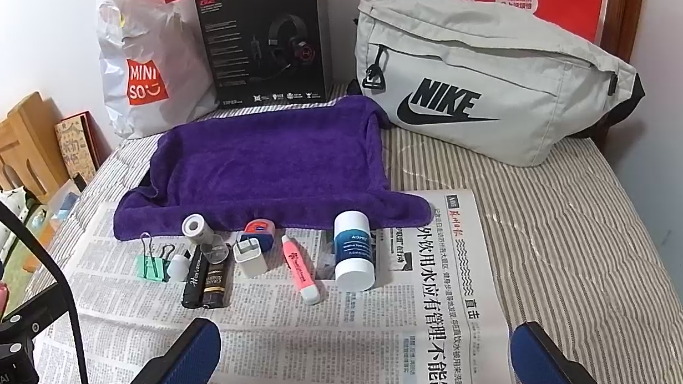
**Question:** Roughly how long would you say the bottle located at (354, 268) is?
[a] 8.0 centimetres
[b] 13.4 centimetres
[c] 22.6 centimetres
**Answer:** a

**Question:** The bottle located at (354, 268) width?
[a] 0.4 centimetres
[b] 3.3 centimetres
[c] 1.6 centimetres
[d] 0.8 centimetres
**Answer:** b

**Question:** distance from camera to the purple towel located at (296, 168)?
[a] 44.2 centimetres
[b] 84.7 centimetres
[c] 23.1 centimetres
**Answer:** a

